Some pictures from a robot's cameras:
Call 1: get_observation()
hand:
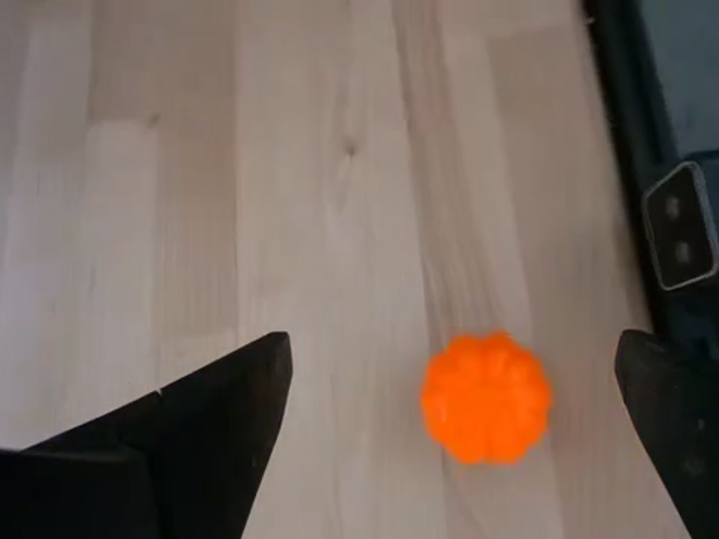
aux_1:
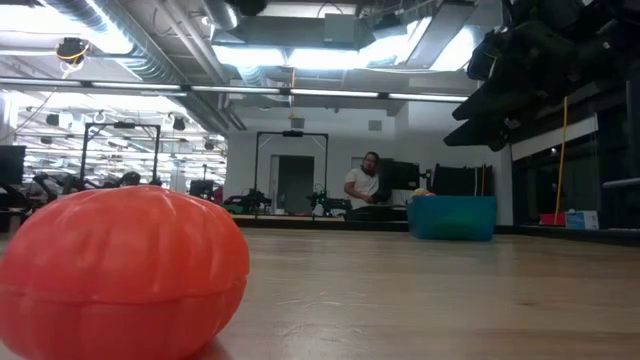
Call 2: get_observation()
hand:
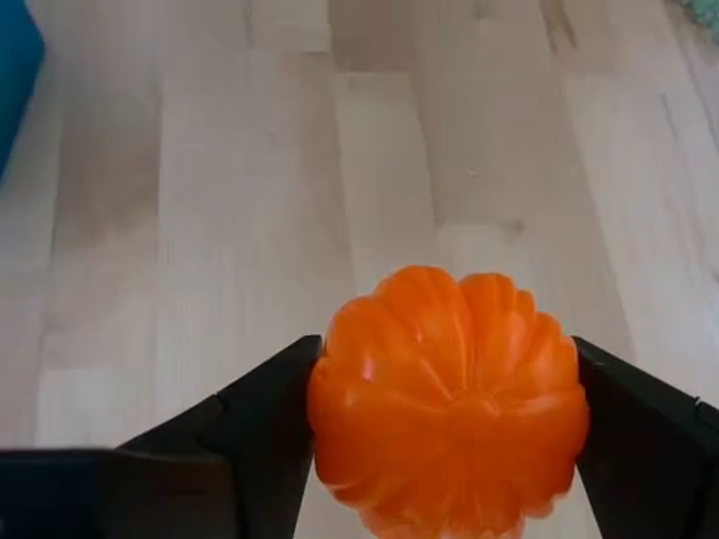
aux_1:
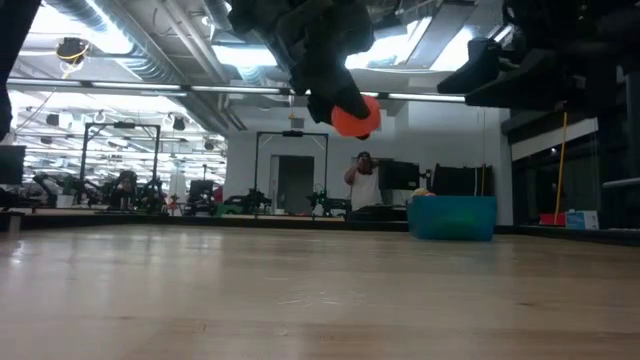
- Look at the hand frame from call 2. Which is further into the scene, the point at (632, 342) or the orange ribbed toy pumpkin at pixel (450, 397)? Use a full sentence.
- Looking at the point at (632, 342) and the orange ribbed toy pumpkin at pixel (450, 397), the one further back is the point at (632, 342).
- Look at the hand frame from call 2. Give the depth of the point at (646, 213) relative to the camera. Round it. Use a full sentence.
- The point at (646, 213) has a depth from the camera of 27 centimetres.
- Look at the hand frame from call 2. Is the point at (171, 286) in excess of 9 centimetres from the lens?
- yes
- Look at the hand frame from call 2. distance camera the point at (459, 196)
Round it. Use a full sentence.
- The point at (459, 196) appears at a camera distance of 26 centimetres.
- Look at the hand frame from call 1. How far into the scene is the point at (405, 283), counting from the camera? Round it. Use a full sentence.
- In camera coordinates, the point at (405, 283) has a depth of 23 centimetres.
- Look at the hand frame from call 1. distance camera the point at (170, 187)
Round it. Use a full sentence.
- The distance from the camera to the point at (170, 187) is 27 centimetres.
